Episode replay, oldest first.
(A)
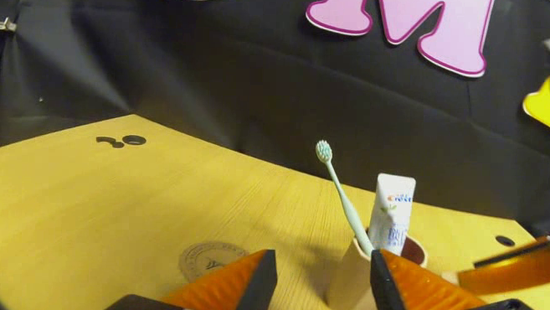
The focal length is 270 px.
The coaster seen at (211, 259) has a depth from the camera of 29.4 cm.
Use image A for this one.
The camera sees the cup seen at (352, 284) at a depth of 21.4 cm.
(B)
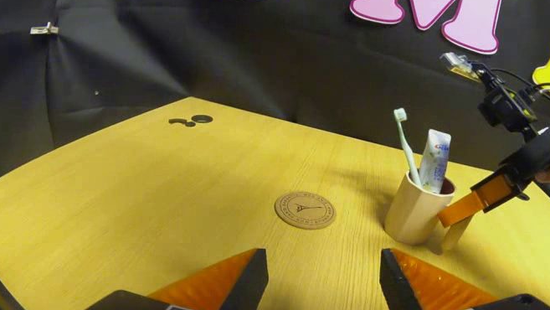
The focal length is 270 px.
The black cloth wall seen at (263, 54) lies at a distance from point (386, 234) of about 53.4 cm.
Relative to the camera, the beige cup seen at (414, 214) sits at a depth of 30.9 cm.
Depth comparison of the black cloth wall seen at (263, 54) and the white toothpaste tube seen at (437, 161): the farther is the black cloth wall.
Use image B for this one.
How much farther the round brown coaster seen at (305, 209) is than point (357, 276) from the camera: 12.0 cm.
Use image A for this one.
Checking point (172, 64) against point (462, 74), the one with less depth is point (462, 74).
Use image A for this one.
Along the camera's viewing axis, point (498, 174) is 46.7 cm out.
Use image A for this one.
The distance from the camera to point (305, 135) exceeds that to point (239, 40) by 7.4 cm.
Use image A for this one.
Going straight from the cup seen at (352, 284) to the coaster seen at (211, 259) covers 16.6 cm.
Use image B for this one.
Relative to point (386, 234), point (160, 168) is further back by 8.8 cm.
